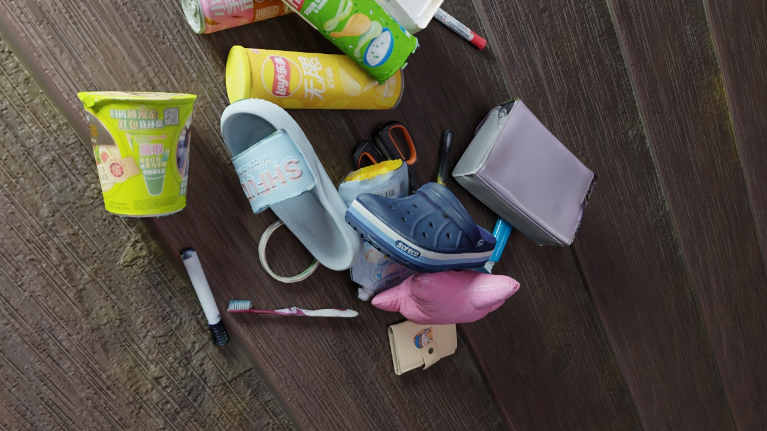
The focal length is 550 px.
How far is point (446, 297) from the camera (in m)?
0.697
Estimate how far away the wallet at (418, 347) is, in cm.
84.7
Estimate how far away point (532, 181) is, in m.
0.800
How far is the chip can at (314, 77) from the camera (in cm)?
68.1
